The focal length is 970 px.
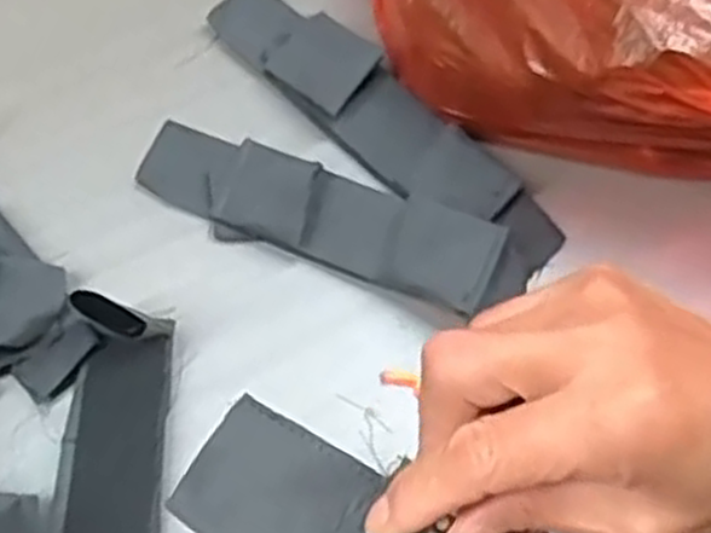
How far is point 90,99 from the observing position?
0.549m

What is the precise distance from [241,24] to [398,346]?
0.674 ft

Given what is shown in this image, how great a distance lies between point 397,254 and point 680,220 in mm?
160

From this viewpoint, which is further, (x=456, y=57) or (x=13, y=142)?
(x=13, y=142)

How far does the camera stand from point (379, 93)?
20.77 inches

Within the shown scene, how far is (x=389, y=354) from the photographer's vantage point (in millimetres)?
499

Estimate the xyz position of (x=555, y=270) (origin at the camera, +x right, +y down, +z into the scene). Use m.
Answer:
(0.106, 0.002, 0.515)

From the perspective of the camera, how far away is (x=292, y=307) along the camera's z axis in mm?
508

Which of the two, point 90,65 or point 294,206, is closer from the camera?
point 294,206

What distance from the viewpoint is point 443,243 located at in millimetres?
480

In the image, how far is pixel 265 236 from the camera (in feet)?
1.637

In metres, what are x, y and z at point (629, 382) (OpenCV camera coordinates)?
(0.066, 0.028, 0.235)

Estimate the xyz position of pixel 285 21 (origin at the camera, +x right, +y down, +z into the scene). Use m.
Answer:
(-0.040, -0.142, 0.550)

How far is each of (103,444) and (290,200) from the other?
0.495 ft

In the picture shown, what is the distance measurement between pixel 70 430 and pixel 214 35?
0.768 ft

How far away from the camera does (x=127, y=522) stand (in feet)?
1.527

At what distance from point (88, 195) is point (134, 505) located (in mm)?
169

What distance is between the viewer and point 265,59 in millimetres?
531

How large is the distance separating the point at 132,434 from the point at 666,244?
0.297 meters

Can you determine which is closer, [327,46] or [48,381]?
[48,381]

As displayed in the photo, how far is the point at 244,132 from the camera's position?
533mm
